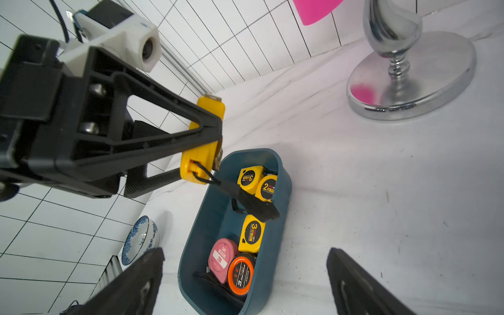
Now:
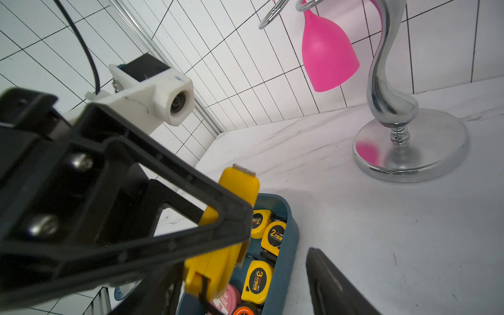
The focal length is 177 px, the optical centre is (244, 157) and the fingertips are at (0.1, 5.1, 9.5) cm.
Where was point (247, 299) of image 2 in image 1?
[244, 250]
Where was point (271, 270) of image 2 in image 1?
[265, 222]
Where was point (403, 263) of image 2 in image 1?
[395, 199]
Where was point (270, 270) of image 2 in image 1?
[264, 222]
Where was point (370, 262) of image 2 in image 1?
[362, 202]
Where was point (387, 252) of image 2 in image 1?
[379, 190]
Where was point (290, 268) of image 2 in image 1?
[284, 218]
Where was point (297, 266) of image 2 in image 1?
[290, 215]
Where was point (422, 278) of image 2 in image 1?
[414, 210]
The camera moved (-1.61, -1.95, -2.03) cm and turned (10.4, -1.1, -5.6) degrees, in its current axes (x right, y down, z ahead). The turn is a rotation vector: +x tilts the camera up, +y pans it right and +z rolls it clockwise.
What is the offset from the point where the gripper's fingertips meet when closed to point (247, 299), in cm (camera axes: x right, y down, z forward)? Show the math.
Same point in image 1: (244, 250)
Lens distortion: small
With the camera's turn undone = (244, 250) rotated by (-10.4, 1.1, 5.6) degrees = (236, 295)
Parallax in x = 236 - 247 = -11 px
Pixels from centre = 236 - 244 = -8 px
Depth = (focal length * move right - pixels from centre * move ahead) / parallax = (177 * (-1.61) - (-8) * (-2.03)) / (-11) = (-284.97 - 16.24) / (-11) = -301.21 / (-11) = 27.4 cm
Right of the camera ≈ 0.5 cm
Down from the camera ≈ 20.6 cm
From the fingertips = (right, down, depth) - fingertips = (0.5, 20.6, 27.4) - (0.1, 5.1, 9.5) = (0.4, 15.5, 17.9) cm
Would the fingertips close on that exact spot? no
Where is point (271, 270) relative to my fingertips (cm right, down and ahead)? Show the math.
Same point in image 1: (265, 222)
Lens distortion: small
With the camera's turn undone = (265, 222) rotated by (-10.4, 1.1, 5.6) degrees = (262, 264)
Parallax in x = 262 - 271 = -9 px, too small to triangulate
Estimated depth ≈ 28.9 cm
Right of the camera ≈ 4.4 cm
Down from the camera ≈ 17.3 cm
From the fingertips = (right, down, depth) - fingertips = (4.4, 17.3, 28.9) - (0.1, 5.1, 9.5) = (4.3, 12.2, 19.4) cm
Would the fingertips close on that exact spot? no
